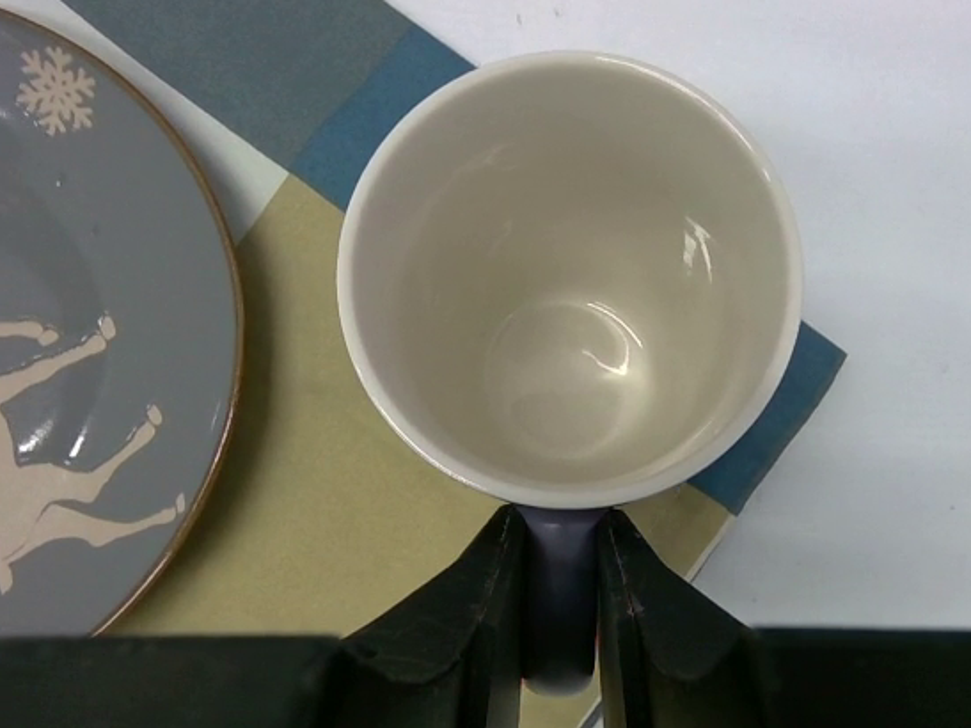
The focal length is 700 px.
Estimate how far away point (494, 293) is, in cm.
16.0
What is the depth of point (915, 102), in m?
0.247
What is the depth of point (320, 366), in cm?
22.2
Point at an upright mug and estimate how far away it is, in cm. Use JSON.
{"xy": [567, 284], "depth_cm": 16.8}
